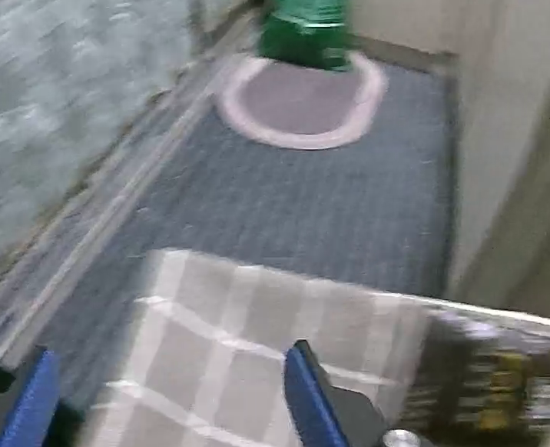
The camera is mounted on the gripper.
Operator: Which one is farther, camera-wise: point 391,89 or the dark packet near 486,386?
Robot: point 391,89
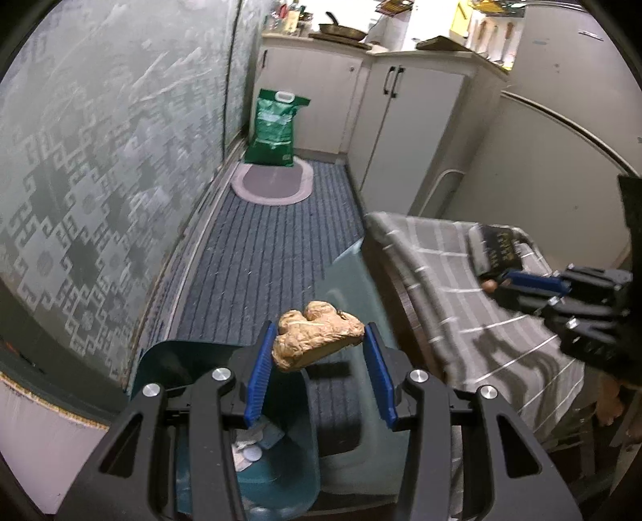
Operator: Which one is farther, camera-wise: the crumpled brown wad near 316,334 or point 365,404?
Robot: point 365,404
